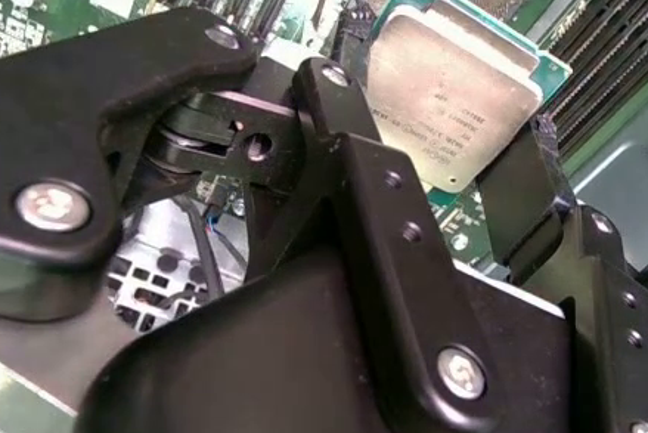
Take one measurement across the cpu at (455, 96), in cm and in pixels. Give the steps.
True size ≈ 4.5 cm
Endpoints: (371, 40), (515, 136)
Size in pixels = sqrt((515 - 371)^2 + (136 - 40)^2) = 173 px
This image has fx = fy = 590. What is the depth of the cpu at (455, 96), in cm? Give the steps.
Depth = focal length * true size / size in pixels = 590 * 4.5 / 173 = 15.3 cm
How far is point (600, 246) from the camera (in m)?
0.119
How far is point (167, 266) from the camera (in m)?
0.300
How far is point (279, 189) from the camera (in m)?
0.115
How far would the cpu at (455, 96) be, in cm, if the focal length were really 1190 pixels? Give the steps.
Depth = focal length * true size / size in pixels = 1190 * 4.5 / 173 = 31.0 cm
